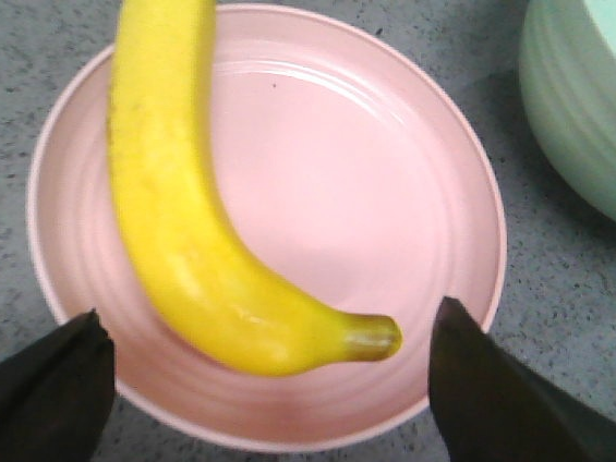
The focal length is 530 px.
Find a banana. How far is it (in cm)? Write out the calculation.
Pixel: (182, 208)
Edge pixels: (117, 34), (306, 370)
Apparent size = √((306 − 117)² + (370 − 34)²) = 386 px
True size ≈ 14.3 cm
Distance = focal length × true size ÷ apparent size = 530 × 14.3 ÷ 386 = 19.6 cm
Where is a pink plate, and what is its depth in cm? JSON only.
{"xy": [395, 218], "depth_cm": 24.9}
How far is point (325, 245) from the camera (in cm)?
23.7
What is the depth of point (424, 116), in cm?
26.2
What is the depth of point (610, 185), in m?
0.225
